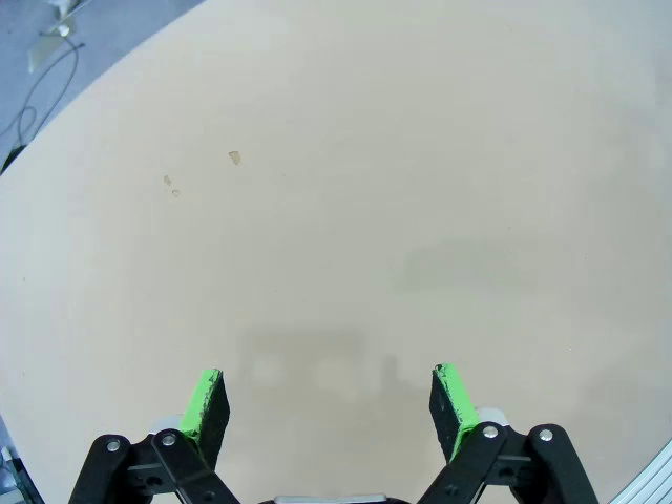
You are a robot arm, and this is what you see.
For the spot at pixel (530, 395) versus the spot at pixel (324, 38), the deeper object is the spot at pixel (324, 38).
A straight line from the spot at pixel (123, 296) to the spot at pixel (608, 21) would be 20.7 in long.
From where the picture was taken, the spot at pixel (295, 362) is about 9.7 in away.
